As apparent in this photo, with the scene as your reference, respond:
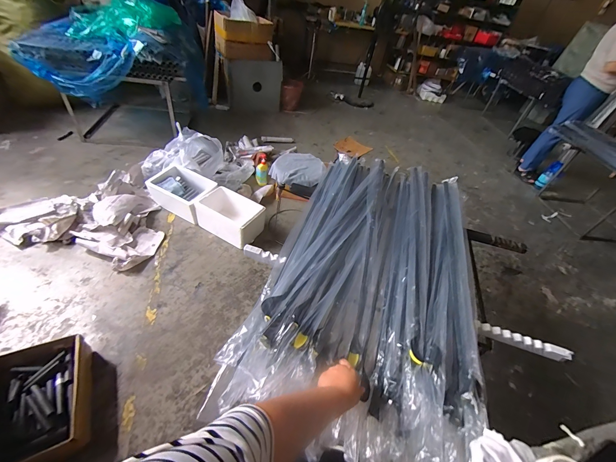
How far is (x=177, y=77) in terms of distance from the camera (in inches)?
69.01

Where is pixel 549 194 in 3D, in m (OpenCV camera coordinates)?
(1.889, -0.288, 2.108)

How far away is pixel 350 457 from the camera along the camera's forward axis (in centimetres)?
51.7

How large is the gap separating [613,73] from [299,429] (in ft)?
8.855

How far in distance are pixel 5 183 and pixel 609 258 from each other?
12.253 ft

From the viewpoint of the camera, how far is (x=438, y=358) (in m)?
0.593

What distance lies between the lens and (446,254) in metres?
0.878

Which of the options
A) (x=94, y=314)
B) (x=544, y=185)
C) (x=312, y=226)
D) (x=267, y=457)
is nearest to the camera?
(x=267, y=457)

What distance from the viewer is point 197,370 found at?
1.029 meters

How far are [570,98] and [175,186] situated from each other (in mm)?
2762

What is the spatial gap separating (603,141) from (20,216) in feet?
11.333

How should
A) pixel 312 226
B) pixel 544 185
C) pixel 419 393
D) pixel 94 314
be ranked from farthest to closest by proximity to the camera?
pixel 544 185 > pixel 94 314 > pixel 312 226 > pixel 419 393

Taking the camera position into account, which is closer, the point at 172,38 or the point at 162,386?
the point at 162,386

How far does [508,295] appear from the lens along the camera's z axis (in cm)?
146.0

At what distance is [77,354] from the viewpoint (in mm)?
965

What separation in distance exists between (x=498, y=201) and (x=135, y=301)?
8.173ft

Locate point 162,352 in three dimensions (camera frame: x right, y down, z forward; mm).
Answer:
(-582, 483, 1076)

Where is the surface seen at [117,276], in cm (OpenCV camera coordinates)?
(-91.2, 21.9, 128.9)

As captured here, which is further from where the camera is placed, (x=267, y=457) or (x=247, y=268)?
(x=247, y=268)

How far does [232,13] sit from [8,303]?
93.07 inches

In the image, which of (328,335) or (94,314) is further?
(94,314)

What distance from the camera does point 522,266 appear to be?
1613mm

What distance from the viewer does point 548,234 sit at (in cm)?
179.8
